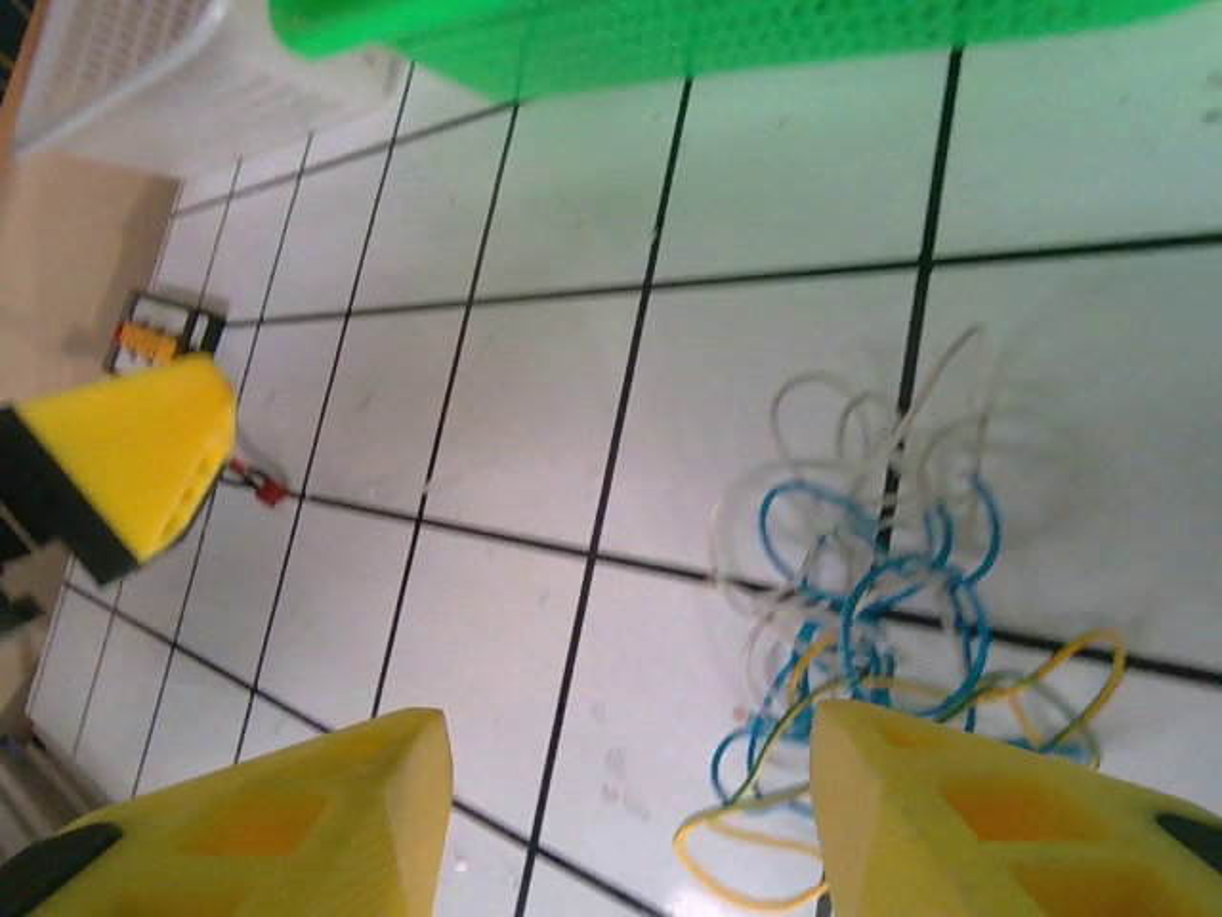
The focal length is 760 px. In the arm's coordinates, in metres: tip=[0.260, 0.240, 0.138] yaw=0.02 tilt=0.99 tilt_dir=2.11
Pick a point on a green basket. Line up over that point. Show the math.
Green basket: pixel (516, 48)
Where the gripper would land: (931, 736)
Offset right in the image ≈ -0.093 m
Offset up in the image ≈ 0.241 m
Image right, in the arm's axes = (cos(yaw), sin(yaw)) = (cos(0.02), sin(0.02)) = (1.000, 0.020)
Image up, in the arm's axes = (-sin(yaw), cos(yaw)) = (-0.020, 1.000)
Move = offset right · image right + offset up · image up = -0.093 · (1.000, 0.020) + 0.241 · (-0.020, 1.000) = (-0.098, 0.239) m
New position = tip + move = (0.260, 0.240) + (-0.098, 0.239) = (0.162, 0.479) m
Distance to move = √((-0.098)² + 0.239²) = 0.258 m
Lined up already (within 0.02 m)? 0.258 ≥ 0.02, so no
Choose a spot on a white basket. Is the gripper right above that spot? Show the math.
White basket: pixel (176, 86)
Where the gripper would land: (931, 736)
Offset right in the image ≈ -0.299 m
Offset up in the image ≈ 0.323 m
Image right, in the arm's axes = (cos(yaw), sin(yaw)) = (cos(0.02), sin(0.02)) = (1.000, 0.020)
Image up, in the arm's axes = (-sin(yaw), cos(yaw)) = (-0.020, 1.000)
Move = offset right · image right + offset up · image up = -0.299 · (1.000, 0.020) + 0.323 · (-0.020, 1.000) = (-0.305, 0.317) m
New position = tip + move = (0.260, 0.240) + (-0.305, 0.317) = (-0.045, 0.557) m
Distance to move = √((-0.305)² + 0.317²) = 0.440 m
Lined up (within 0.02 m)? 0.440 ≥ 0.02, so no
